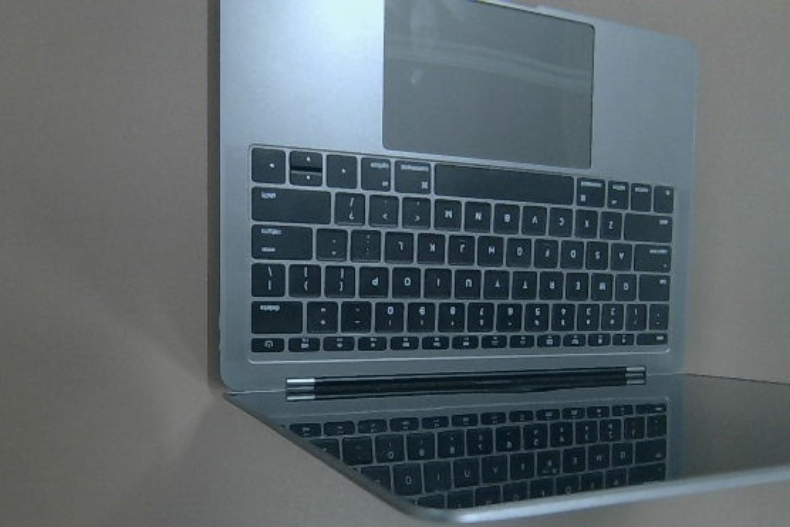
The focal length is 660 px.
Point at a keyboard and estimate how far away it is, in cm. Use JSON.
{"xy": [384, 254], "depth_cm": 34.9}
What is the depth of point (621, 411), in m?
0.269
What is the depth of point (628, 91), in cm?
40.0
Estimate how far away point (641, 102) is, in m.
0.404
